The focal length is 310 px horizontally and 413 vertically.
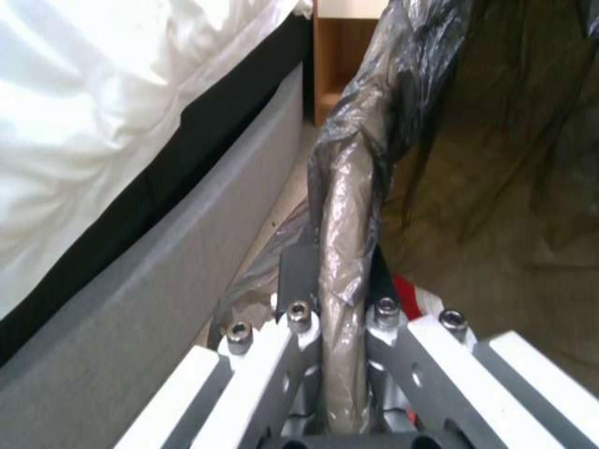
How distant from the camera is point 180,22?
16.42 inches

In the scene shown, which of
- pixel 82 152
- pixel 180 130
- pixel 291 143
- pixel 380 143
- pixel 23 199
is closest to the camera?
pixel 380 143

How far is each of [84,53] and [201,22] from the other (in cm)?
18.6

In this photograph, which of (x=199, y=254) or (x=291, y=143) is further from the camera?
(x=291, y=143)

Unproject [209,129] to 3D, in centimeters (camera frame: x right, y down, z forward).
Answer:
(-17.7, -14.4, 59.7)

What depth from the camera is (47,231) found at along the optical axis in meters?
0.312

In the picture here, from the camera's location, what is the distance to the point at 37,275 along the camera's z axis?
31.8 cm

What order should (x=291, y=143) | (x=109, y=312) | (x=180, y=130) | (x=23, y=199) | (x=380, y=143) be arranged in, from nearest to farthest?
(x=380, y=143), (x=23, y=199), (x=109, y=312), (x=180, y=130), (x=291, y=143)

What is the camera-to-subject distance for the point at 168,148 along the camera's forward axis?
1.679 ft

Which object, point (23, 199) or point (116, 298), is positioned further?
point (116, 298)

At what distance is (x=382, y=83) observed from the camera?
4.82 inches

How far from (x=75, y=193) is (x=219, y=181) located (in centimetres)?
29.1

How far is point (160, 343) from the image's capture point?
51.8 centimetres

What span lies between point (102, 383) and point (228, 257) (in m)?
0.286

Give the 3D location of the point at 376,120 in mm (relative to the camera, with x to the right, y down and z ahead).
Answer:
(30, -31, 119)

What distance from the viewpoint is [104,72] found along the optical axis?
33.2cm

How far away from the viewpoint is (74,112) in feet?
1.017

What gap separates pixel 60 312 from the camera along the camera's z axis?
389 millimetres

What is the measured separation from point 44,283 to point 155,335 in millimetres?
178

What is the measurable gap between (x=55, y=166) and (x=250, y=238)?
457mm

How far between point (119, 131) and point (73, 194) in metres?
0.075

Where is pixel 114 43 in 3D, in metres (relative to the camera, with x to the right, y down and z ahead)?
(-0.206, -0.154, 0.336)

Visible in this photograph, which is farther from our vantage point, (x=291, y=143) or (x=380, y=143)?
(x=291, y=143)
